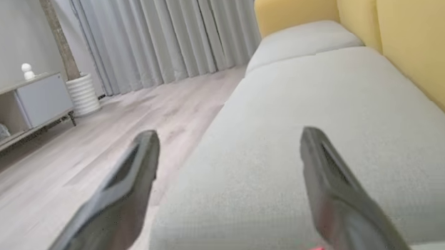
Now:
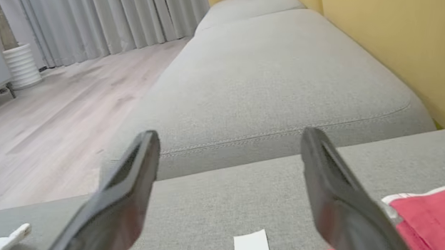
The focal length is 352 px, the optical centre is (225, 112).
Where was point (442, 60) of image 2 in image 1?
out of view
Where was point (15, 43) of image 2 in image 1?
[78, 73]
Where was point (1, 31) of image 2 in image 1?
[66, 63]
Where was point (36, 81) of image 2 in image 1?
[94, 109]
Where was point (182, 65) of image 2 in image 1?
[234, 113]
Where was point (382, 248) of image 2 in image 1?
on the gripper
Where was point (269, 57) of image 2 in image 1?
[326, 111]
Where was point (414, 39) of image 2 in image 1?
out of view
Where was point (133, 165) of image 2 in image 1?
on the gripper
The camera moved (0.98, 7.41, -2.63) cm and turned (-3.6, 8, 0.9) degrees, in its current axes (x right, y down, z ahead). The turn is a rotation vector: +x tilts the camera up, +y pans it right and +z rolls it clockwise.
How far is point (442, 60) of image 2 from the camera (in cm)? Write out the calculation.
In image 1: out of view, so can't triangulate
Depth by eye ≈ 54.5 cm
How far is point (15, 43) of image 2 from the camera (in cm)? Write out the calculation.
In image 1: (78, 73)
Lens distortion: small
Without the rotation = (78, 73) rotated by (3.6, -8, -0.9) degrees = (14, 50)
Disparity in y = 50 − 43 = 7 px, too small to triangulate
Depth by eye ≈ 309.4 cm
